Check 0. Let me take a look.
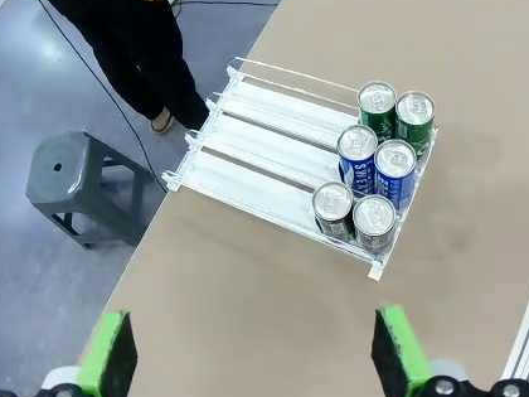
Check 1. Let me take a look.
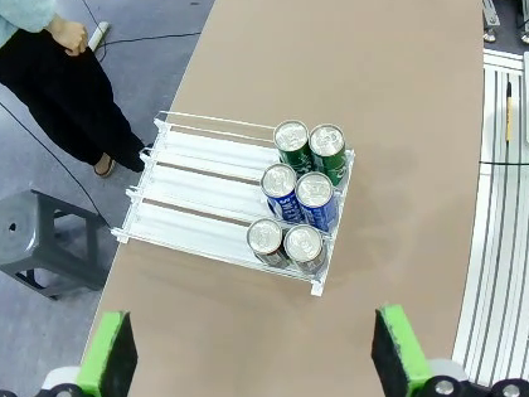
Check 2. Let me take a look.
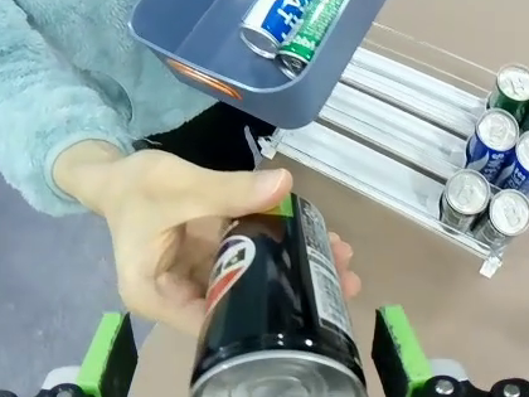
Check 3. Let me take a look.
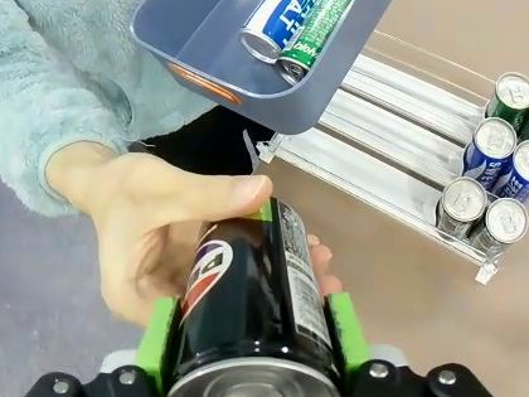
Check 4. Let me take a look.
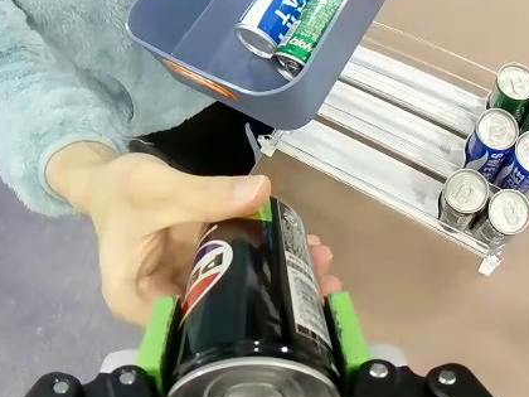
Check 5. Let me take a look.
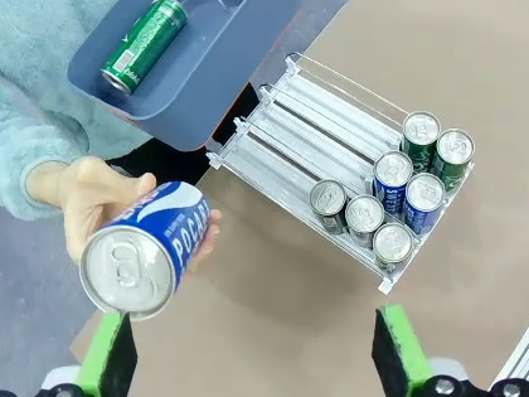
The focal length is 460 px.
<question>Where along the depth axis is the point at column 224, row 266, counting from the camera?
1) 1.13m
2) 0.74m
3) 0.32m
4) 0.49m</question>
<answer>2)</answer>
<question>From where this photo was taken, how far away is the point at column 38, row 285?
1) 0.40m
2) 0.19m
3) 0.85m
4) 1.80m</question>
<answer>4)</answer>
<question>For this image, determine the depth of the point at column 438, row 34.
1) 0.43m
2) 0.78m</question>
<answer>2)</answer>
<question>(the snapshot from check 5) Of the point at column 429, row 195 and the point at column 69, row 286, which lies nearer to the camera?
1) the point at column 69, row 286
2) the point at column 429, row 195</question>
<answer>2)</answer>
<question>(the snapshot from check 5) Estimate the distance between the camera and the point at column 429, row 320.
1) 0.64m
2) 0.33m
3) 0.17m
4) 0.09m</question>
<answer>1)</answer>
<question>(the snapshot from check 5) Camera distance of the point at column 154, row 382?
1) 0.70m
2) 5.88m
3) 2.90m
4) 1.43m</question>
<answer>1)</answer>
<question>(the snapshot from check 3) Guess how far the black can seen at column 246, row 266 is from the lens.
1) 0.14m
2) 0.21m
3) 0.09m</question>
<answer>1)</answer>
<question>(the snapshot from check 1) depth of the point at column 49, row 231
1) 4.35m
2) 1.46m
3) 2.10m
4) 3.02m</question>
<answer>2)</answer>
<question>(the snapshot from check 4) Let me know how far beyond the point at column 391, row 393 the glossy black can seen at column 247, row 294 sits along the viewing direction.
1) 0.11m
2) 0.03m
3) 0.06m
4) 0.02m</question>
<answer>2)</answer>
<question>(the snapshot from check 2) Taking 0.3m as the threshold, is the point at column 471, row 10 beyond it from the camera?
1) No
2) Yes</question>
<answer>2)</answer>
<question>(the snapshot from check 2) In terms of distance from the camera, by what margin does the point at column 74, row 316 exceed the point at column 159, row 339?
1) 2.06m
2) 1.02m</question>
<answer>2)</answer>
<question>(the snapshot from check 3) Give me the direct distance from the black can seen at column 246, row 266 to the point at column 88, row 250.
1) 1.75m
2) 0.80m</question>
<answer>1)</answer>
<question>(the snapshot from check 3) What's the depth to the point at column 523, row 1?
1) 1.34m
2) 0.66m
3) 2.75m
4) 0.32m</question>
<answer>2)</answer>
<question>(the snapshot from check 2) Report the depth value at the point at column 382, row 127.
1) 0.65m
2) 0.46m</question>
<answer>1)</answer>
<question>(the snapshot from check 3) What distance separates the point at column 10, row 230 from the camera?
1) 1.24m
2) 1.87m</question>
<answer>2)</answer>
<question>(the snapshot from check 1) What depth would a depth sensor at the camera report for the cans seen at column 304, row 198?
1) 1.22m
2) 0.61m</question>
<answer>2)</answer>
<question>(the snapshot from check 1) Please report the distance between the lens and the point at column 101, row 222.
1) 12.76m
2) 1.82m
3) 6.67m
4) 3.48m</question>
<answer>2)</answer>
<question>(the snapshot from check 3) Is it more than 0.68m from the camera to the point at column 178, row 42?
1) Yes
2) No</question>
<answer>2)</answer>
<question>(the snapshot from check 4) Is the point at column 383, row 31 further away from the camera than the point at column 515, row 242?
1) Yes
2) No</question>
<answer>1)</answer>
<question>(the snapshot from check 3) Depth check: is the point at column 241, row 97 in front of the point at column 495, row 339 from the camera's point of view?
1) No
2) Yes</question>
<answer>2)</answer>
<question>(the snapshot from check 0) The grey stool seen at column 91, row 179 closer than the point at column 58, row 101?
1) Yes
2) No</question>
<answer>1)</answer>
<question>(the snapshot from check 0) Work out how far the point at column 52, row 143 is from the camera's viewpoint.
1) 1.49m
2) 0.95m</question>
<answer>1)</answer>
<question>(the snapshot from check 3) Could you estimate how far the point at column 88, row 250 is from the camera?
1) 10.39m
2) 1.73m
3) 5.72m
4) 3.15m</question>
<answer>2)</answer>
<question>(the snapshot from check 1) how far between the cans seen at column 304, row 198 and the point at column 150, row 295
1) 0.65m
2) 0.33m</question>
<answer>2)</answer>
